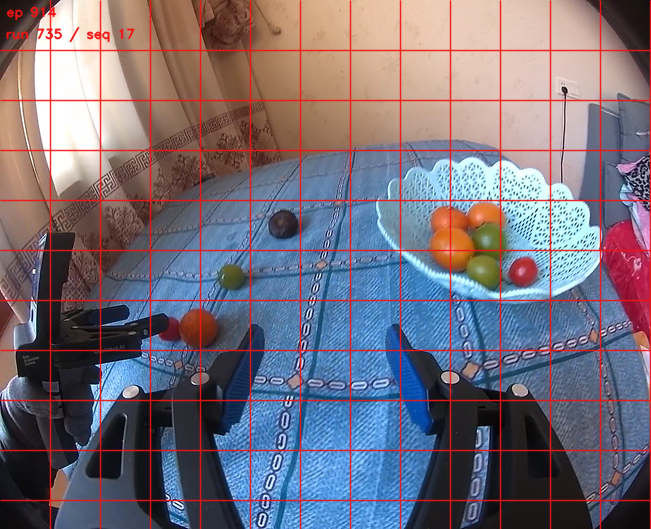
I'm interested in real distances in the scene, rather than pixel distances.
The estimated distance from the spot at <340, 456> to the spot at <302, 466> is 3 cm.
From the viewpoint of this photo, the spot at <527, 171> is 20 cm away.
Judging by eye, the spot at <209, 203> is 48 cm from the camera.
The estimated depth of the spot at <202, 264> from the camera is 33 cm.
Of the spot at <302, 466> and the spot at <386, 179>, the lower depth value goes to the spot at <302, 466>.
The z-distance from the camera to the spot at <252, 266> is 30 cm.
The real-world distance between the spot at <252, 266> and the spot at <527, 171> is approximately 35 cm.
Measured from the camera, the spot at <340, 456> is 12 cm away.
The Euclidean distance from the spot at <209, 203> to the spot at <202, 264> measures 22 cm.
